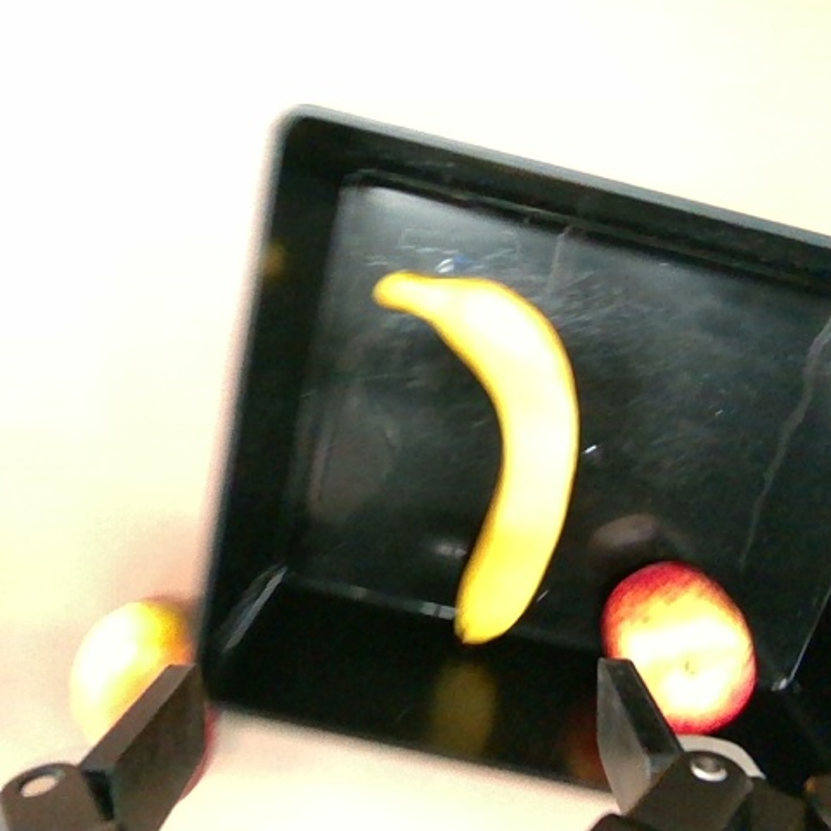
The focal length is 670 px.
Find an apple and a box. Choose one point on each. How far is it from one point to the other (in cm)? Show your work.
Apple: at (670, 618), depth ≈ 31.4 cm
Box: at (785, 385), depth ≈ 33.6 cm
Difference in the image plane ≈ 12.9 cm
Depth difference = 33.6 - 31.4 = 2.2 cm
Total distance = sqrt(difference in the image plane^2 + depth difference^2) = sqrt(12.9^2 + 2.2^2) = 13.1 cm
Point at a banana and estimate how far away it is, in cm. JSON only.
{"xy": [497, 333], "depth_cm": 30.5}
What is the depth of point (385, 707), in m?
0.304
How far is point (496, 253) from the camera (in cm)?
32.1
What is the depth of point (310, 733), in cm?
28.5
